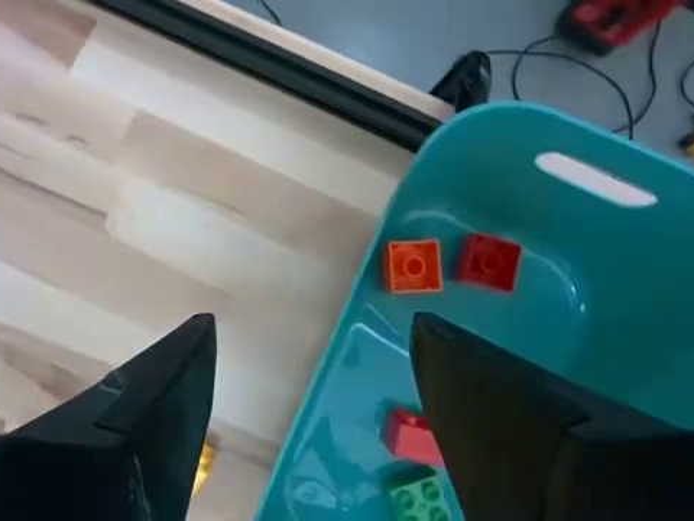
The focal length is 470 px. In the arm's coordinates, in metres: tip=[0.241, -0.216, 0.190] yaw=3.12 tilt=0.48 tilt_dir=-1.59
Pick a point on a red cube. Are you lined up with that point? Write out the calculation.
Red cube: pixel (489, 265)
Going straight down, the gripper lands at: (297, 323)
Error right in the image ≈ 0.121 m
Error up in the image ≈ 0.037 m
Image right, in the arm's axes = (cos(yaw), sin(yaw)) = (cos(3.12), sin(3.12)) = (-1.000, 0.022)
Image up, in the arm's axes = (-sin(yaw), cos(yaw)) = (-0.022, -1.000)
Move = error right × image right + error up × image up = 0.121 × (-1.000, 0.022) + 0.037 × (-0.022, -1.000) = (-0.122, -0.034) m
Goal = tip + move = (0.241, -0.216) + (-0.122, -0.034) = (0.119, -0.250) m
Length of the move = √((-0.122)² + (-0.034)²) = 0.127 m
Lined up (within 0.02 m)? 0.127 ≥ 0.02, so no
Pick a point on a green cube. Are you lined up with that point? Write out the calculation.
Green cube: pixel (418, 498)
Going straight down, the gripper lands at: (297, 323)
Error right in the image ≈ 0.074 m
Error up in the image ≈ -0.107 m
Image right, in the arm's axes = (cos(yaw), sin(yaw)) = (cos(3.12), sin(3.12)) = (-1.000, 0.022)
Image up, in the arm's axes = (-sin(yaw), cos(yaw)) = (-0.022, -1.000)
Move = error right × image right + error up × image up = 0.074 × (-1.000, 0.022) + (-0.107) × (-0.022, -1.000) = (-0.072, 0.109) m
Goal = tip + move = (0.241, -0.216) + (-0.072, 0.109) = (0.169, -0.107) m
Length of the move = √((-0.072)² + 0.109²) = 0.131 m
Lined up (within 0.02 m)? 0.131 ≥ 0.02, so no
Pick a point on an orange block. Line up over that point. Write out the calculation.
Orange block: pixel (412, 255)
Going straight down, the gripper lands at: (297, 323)
Error right in the image ≈ 0.072 m
Error up in the image ≈ 0.043 m
Image right, in the arm's axes = (cos(yaw), sin(yaw)) = (cos(3.12), sin(3.12)) = (-1.000, 0.022)
Image up, in the arm's axes = (-sin(yaw), cos(yaw)) = (-0.022, -1.000)
Move = error right × image right + error up × image up = 0.072 × (-1.000, 0.022) + 0.043 × (-0.022, -1.000) = (-0.073, -0.041) m
Goal = tip + move = (0.241, -0.216) + (-0.073, -0.041) = (0.168, -0.257) m
Length of the move = √((-0.073)² + (-0.041)²) = 0.084 m
Lined up to begin with (within 0.02 m)? 0.084 ≥ 0.02, so no
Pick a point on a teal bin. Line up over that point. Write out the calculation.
Teal bin: pixel (620, 313)
Going straight down, the gripper lands at: (297, 323)
Error right in the image ≈ 0.199 m
Error up in the image ≈ 0.006 m
Image right, in the arm's axes = (cos(yaw), sin(yaw)) = (cos(3.12), sin(3.12)) = (-1.000, 0.022)
Image up, in the arm's axes = (-sin(yaw), cos(yaw)) = (-0.022, -1.000)
Move = error right × image right + error up × image up = 0.199 × (-1.000, 0.022) + 0.006 × (-0.022, -1.000) = (-0.199, -0.002) m
Goal = tip + move = (0.241, -0.216) + (-0.199, -0.002) = (0.042, -0.218) m
Length of the move = √((-0.199)² + (-0.002)²) = 0.199 m
Lined up to begin with (within 0.02 m)? 0.199 ≥ 0.02, so no
